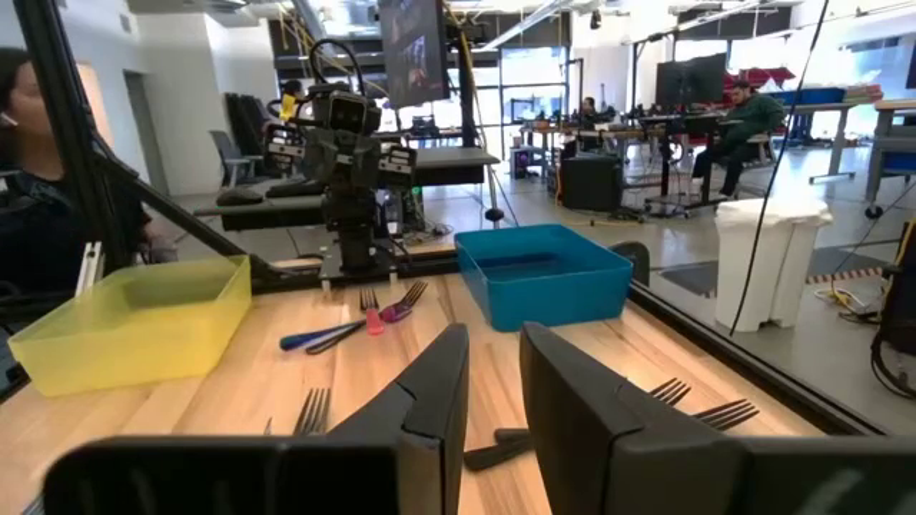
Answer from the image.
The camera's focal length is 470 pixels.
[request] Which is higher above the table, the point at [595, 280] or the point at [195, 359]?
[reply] The point at [595, 280].
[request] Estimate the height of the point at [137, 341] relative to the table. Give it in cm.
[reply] ~5.1 centimeters.
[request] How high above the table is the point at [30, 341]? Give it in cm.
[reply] ~6.7 centimeters.
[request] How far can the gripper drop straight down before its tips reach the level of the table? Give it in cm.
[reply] ~19.4 centimeters.
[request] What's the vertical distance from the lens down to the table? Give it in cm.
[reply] ~24.4 centimeters.
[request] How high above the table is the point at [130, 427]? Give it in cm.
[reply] ~0.0 centimeters.
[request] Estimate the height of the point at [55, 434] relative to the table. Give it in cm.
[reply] ~0.0 centimeters.
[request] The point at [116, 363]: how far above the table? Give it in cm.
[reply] ~3.0 centimeters.
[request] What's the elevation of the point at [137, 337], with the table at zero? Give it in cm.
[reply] ~5.5 centimeters.
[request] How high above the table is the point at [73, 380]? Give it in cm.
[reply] ~1.7 centimeters.
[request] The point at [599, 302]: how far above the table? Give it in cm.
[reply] ~2.7 centimeters.
